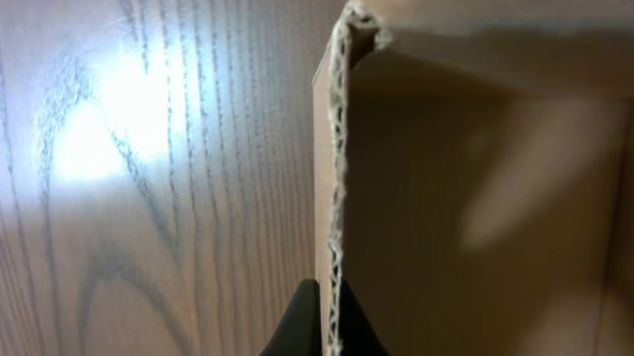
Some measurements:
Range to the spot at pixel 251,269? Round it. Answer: 19 centimeters
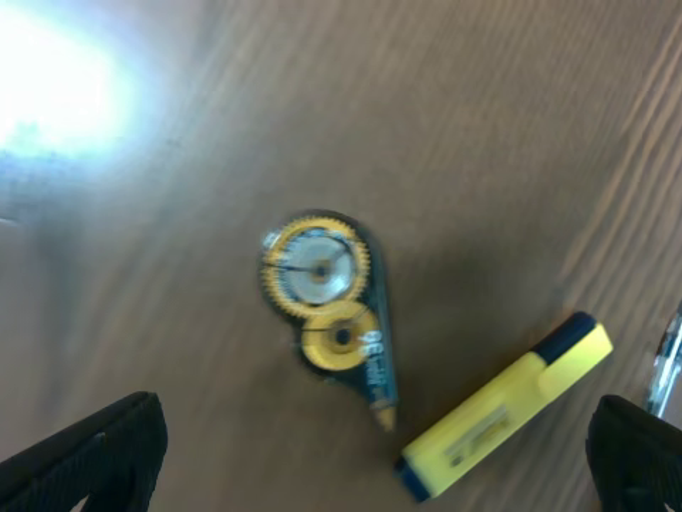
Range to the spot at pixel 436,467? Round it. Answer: 20 centimeters
